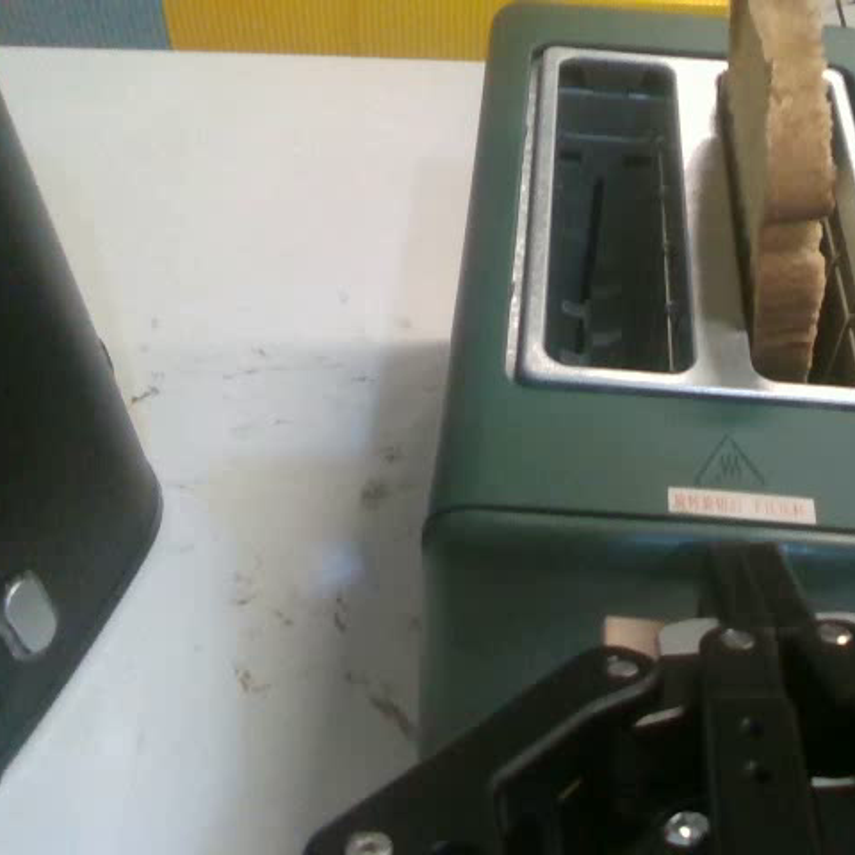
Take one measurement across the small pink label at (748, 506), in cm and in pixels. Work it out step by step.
True span ~ 3.0 cm
Endpoints: (669, 499), (814, 512)
Apparent span = sqrt((814 - 669)**2 + (512 - 499)**2) = 146 px
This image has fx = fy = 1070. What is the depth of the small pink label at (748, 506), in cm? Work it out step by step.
Depth = focal length * true span / apparent span = 1070 * 3.0 / 146 = 22.0 cm
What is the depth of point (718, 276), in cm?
26.9
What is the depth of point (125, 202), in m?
0.511
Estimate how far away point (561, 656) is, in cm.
24.5
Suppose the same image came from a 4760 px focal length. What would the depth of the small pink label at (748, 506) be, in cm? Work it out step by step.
Depth = focal length * true span / apparent span = 4760 * 3.0 / 146 = 97.8 cm
